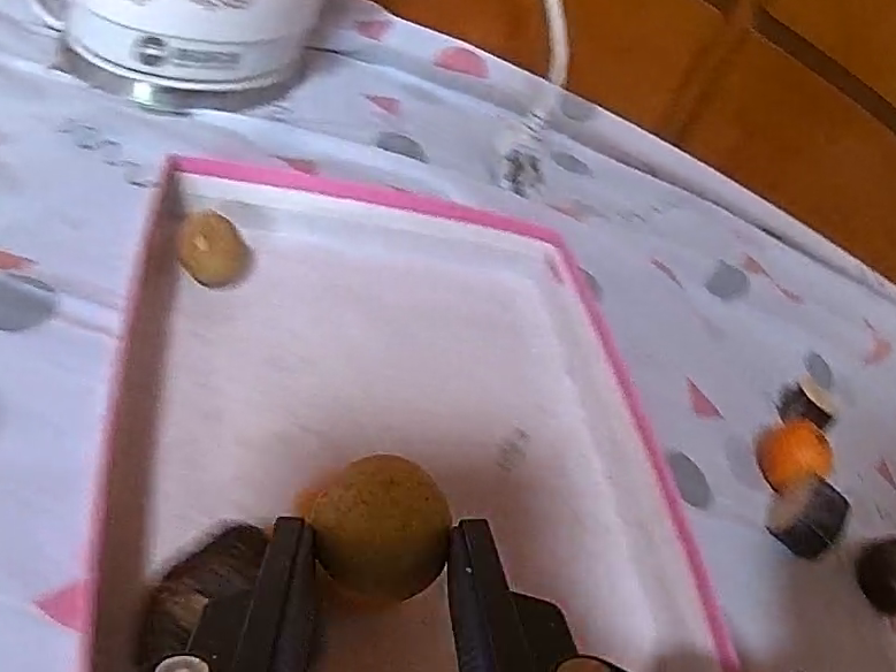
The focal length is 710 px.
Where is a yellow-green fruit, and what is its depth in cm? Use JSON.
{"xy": [384, 528], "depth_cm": 11.7}
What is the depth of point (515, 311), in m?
0.323
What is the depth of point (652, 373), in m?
0.334
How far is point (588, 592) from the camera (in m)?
0.228
